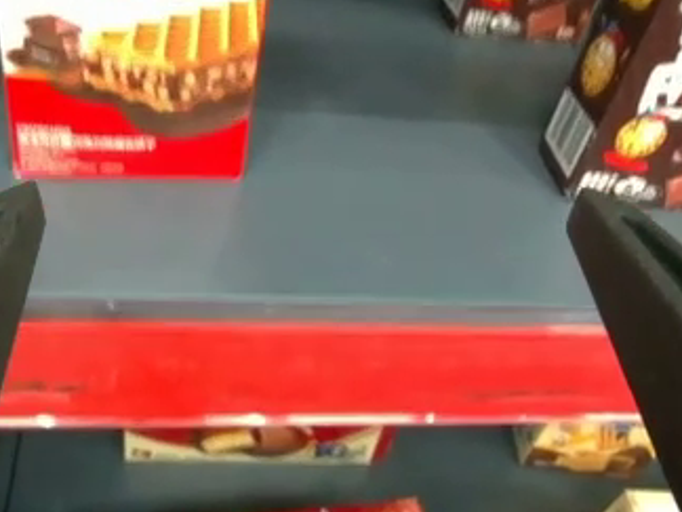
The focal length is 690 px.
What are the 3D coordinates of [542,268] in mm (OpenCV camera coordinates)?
(83, 5, 302)

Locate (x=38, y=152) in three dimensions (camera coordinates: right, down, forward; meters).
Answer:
(-0.124, -0.042, 0.272)

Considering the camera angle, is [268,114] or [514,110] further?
[514,110]

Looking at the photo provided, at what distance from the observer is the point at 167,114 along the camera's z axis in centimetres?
27.3

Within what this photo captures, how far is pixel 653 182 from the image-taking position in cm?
34.0

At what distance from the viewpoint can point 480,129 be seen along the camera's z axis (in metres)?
0.384

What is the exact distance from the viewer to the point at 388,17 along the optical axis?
1.558 feet

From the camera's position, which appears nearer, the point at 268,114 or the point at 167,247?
the point at 167,247

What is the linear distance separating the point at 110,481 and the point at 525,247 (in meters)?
0.487

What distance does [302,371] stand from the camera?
0.259m

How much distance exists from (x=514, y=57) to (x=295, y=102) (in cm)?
17.2

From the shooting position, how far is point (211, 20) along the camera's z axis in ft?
0.820

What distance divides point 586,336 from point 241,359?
0.133 meters

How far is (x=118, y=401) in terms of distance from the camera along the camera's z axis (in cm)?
24.7

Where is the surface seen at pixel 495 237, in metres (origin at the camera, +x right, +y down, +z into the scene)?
(0.067, -0.008, 0.313)

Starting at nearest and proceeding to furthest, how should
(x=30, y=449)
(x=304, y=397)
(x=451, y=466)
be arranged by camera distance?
(x=304, y=397), (x=30, y=449), (x=451, y=466)

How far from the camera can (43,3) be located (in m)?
0.228

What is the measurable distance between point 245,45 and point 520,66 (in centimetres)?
24.9

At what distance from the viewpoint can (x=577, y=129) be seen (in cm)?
33.5

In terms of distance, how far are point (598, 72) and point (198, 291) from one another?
0.668 ft

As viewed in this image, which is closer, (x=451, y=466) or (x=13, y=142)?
(x=13, y=142)

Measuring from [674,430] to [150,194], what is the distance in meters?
0.232

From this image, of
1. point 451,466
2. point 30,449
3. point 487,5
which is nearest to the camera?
point 487,5
